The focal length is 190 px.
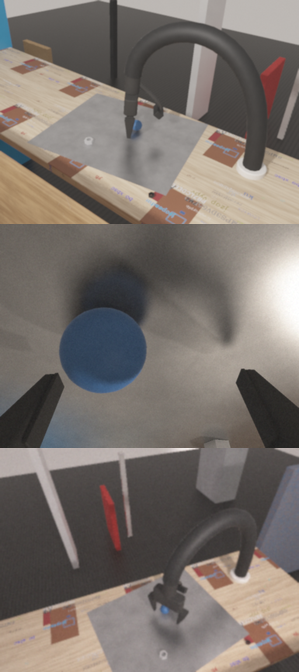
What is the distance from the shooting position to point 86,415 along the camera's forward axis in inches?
6.83

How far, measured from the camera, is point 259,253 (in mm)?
83

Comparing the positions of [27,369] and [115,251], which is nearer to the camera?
[115,251]

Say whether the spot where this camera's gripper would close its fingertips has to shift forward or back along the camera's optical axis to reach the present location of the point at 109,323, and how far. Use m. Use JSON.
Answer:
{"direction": "back", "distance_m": 0.034}

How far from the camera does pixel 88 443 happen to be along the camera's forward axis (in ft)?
0.698

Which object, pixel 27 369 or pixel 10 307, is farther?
pixel 27 369

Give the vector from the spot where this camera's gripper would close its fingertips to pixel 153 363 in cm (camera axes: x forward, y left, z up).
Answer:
(1.7, -0.2, 0.6)

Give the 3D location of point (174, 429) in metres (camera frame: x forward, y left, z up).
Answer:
(0.187, -0.024, -0.090)

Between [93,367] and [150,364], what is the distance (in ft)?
0.195

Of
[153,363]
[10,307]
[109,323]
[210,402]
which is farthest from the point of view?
[210,402]

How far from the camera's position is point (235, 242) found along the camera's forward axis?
80mm

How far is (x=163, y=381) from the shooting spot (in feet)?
0.461

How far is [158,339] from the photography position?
115mm

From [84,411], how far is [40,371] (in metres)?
0.057

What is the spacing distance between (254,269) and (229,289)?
0.51 inches

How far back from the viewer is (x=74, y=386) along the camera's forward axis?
0.477 ft

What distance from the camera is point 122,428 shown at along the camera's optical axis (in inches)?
7.41

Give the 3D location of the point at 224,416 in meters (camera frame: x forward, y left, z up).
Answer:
(0.171, -0.066, -0.071)

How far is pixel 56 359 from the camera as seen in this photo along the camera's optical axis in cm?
12.7

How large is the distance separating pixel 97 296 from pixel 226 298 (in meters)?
0.064

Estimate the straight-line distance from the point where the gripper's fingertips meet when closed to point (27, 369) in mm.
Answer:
87

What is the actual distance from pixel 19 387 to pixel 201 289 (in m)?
0.148

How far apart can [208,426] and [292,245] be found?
159 millimetres

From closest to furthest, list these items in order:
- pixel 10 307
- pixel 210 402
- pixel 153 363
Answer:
pixel 10 307
pixel 153 363
pixel 210 402

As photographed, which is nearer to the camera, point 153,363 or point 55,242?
point 55,242

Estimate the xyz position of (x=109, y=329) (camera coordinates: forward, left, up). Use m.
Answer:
(0.076, 0.016, 0.002)

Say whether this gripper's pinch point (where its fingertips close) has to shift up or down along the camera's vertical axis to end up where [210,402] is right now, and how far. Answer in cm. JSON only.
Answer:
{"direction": "down", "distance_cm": 2.9}
